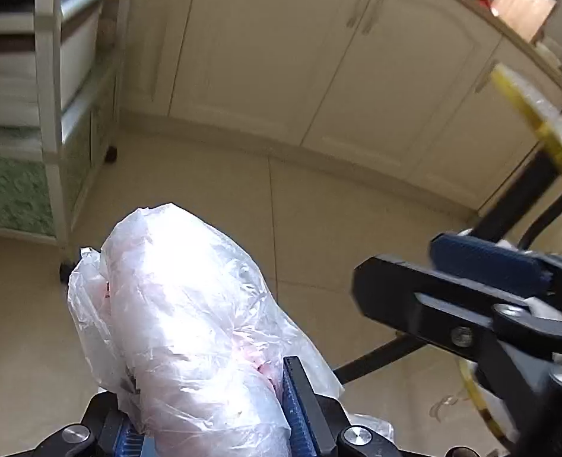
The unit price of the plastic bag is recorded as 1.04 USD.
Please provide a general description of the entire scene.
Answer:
The photograph looks down at a beige tiled floor in front of a row of pale cupboards. In the foreground, dark gripper fingers are positioned around a crumpled, translucent white plastic bag. A light-coloured shelving unit on casters stands at the left, while further black mechanical parts extend into view from the right.
Depth of the cream tiled floor at x=329, y=223 from the viewer? Use a full sentence.
Answer:
The cream tiled floor at x=329, y=223 appears at a camera distance of 48.4 inches.
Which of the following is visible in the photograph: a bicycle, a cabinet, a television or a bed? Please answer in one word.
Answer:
Cabinet.
Which one is less deep in the scene, the surface at x=294, y=181 or the surface at x=275, y=58? Use a full sentence.
Answer:
Between the surface at x=294, y=181 and the surface at x=275, y=58, the one that comes first in depth is the surface at x=275, y=58.
Tell me the distance from the viewpoint to the surface at x=164, y=171. Use a full sentence.
Answer:
The range from the camera to the surface at x=164, y=171 is 43.6 inches.
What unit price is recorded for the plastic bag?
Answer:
The recorded unit price of the plastic bag is 1.04 USD.
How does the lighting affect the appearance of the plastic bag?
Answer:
Bright light leaves part of the bag's upper surface overexposed and almost pure white.
